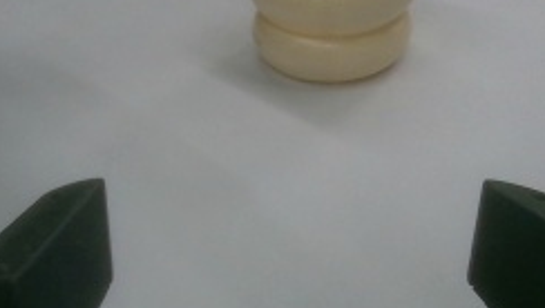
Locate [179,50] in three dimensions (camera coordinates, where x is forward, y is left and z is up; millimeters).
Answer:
(350, 67, 75)

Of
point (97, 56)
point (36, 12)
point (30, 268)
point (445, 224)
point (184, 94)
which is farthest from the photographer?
point (36, 12)

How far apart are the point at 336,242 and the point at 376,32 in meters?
0.14

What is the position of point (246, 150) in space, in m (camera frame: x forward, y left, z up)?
(0.268, 0.015, 0.002)

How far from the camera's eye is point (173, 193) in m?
0.25

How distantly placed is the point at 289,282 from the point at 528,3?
0.30 metres

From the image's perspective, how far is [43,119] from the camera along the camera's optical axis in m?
0.30

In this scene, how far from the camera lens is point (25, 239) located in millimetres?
73

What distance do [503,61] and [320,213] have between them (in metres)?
0.18

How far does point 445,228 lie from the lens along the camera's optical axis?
8.81 inches

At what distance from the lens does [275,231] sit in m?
0.23

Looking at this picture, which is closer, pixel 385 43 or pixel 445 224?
pixel 445 224

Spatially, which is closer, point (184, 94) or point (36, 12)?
point (184, 94)

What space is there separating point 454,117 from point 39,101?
0.844 ft

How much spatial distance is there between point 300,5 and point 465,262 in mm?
159

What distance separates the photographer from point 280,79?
0.32m

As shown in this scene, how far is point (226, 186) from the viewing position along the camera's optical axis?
248 mm

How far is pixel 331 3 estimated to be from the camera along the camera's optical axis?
268 millimetres

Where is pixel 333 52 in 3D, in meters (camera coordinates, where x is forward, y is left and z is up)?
(0.288, -0.035, 0.059)

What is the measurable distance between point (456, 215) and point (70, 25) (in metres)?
0.32

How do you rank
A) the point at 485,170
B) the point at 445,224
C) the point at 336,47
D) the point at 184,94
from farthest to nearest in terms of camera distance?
the point at 184,94 > the point at 336,47 > the point at 485,170 > the point at 445,224

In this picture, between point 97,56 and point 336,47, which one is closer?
point 336,47

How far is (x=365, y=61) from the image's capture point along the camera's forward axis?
295mm
